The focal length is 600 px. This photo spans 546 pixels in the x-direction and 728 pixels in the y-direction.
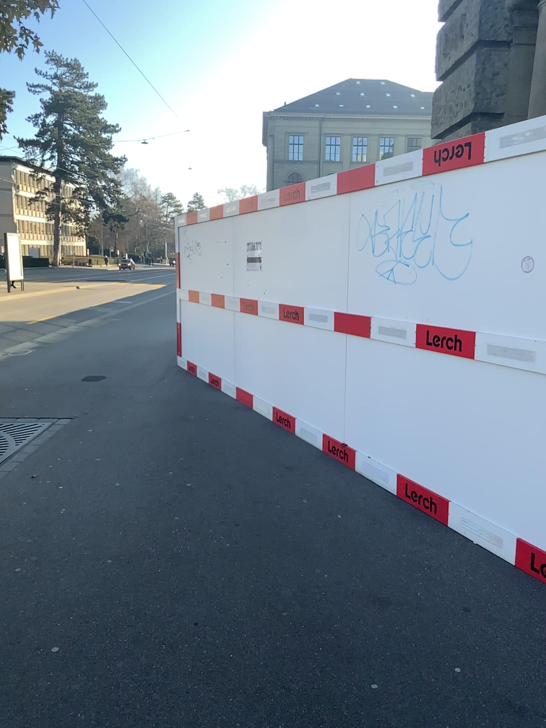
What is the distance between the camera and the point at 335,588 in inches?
111

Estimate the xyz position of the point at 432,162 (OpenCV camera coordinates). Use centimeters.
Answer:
(90, -109, 339)

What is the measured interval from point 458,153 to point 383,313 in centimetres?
114

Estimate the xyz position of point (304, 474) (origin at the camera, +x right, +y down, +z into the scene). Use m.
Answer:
(0.23, 0.84, 4.27)

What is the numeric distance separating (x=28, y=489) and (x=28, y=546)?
2.81 feet

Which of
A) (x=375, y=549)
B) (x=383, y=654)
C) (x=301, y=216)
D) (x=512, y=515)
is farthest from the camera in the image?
(x=301, y=216)

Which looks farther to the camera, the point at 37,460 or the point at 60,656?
the point at 37,460

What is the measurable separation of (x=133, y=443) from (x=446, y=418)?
2551mm

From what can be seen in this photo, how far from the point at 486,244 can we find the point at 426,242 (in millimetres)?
505

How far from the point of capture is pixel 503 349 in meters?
3.00

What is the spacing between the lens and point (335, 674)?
2.21 meters

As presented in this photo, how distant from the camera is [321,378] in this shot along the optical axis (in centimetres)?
481

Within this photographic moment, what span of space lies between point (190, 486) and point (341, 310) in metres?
1.66

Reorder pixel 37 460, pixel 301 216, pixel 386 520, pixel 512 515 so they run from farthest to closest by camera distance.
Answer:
pixel 301 216, pixel 37 460, pixel 386 520, pixel 512 515

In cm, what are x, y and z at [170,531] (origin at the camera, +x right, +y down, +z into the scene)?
(-57, 99, 342)

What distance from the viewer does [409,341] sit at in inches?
147

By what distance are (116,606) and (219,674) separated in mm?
675

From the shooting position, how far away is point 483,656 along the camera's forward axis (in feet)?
7.55

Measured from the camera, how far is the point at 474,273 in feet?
10.3

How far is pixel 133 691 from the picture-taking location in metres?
2.13

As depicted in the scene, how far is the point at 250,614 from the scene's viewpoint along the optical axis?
2600mm

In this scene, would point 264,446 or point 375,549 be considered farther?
point 264,446

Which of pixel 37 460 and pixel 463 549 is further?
pixel 37 460
